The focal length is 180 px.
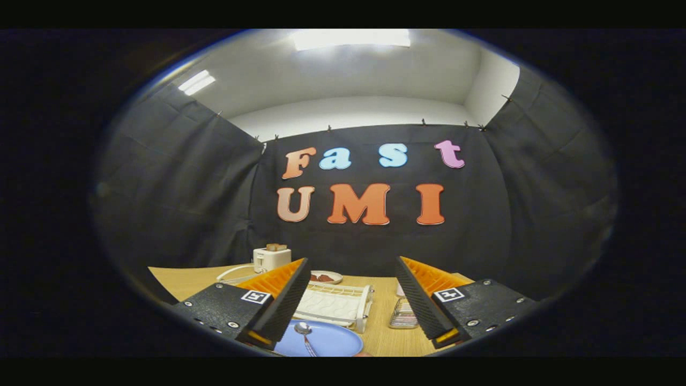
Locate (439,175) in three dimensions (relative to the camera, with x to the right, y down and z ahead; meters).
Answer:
(0.511, -0.157, 0.880)

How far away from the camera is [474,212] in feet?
2.542

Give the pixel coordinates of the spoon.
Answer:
[304,333]

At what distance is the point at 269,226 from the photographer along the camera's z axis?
3.505 ft

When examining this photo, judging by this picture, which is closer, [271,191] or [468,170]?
[468,170]

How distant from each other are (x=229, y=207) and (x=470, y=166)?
1587mm

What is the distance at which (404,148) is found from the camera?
3.203 feet

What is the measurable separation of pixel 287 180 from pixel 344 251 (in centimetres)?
64.1

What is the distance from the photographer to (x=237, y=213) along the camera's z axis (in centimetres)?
105.7

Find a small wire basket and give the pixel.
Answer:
(403, 315)

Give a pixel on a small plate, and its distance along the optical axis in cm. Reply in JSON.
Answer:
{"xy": [328, 276], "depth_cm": 74.6}

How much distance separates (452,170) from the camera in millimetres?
868

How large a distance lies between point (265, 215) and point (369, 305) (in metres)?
0.946

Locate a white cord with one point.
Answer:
[241,266]

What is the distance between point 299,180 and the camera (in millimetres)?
1089

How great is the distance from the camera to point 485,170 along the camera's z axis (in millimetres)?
809

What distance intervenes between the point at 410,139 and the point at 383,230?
65.5 centimetres

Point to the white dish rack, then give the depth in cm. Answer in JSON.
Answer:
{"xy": [338, 304], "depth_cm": 45.0}

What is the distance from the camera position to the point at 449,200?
83.1 cm

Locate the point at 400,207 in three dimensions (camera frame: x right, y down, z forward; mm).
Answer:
(273, 46, 886)

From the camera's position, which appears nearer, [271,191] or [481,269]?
[481,269]

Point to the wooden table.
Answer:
(187, 281)

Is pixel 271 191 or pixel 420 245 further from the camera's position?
pixel 271 191
